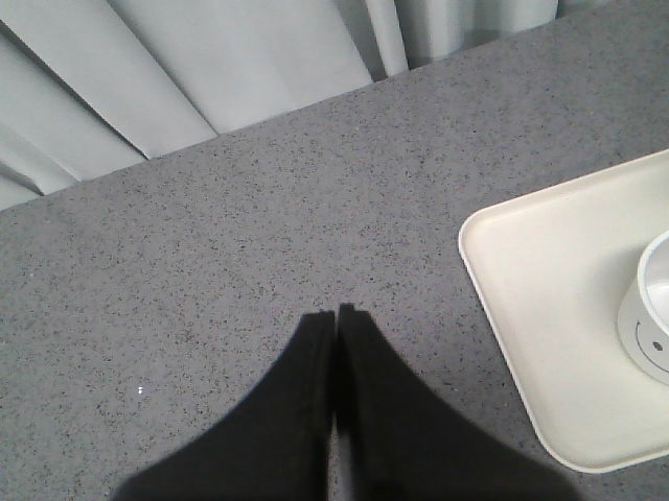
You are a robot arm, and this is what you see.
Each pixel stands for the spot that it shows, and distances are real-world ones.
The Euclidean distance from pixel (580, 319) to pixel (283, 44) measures 37.2cm.
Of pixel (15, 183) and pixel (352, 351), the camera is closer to pixel (352, 351).
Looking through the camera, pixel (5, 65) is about 45.8cm away.
